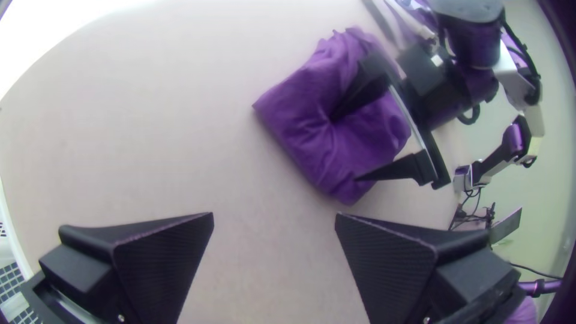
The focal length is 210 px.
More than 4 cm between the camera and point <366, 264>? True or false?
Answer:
true
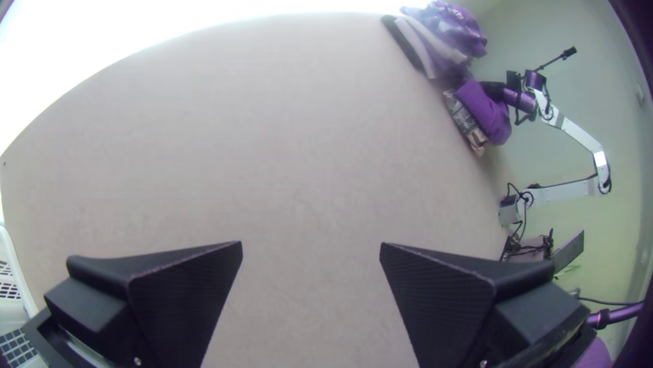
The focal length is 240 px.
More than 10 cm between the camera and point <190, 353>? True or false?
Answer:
false
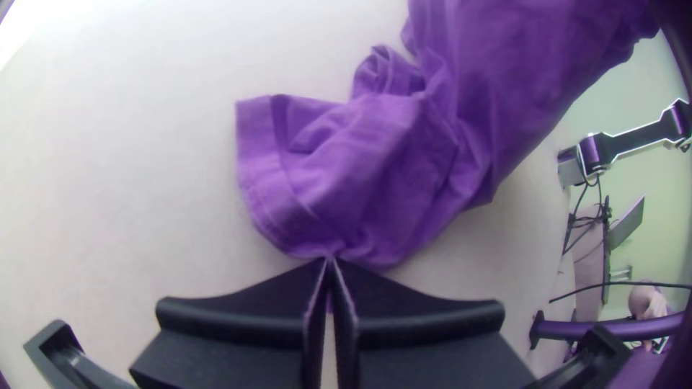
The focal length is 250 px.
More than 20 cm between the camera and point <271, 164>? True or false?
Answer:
false
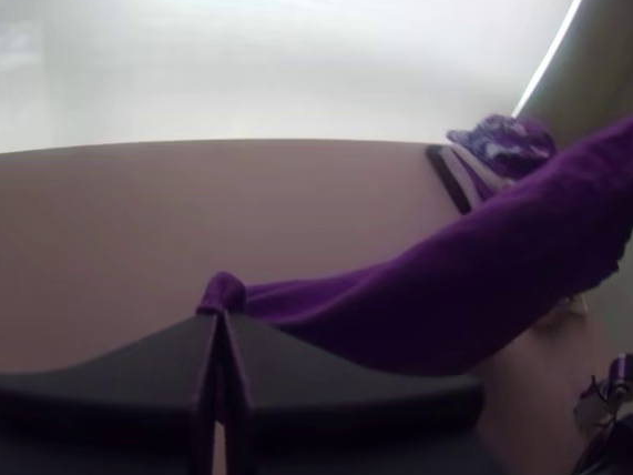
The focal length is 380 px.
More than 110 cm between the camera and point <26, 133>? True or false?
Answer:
false
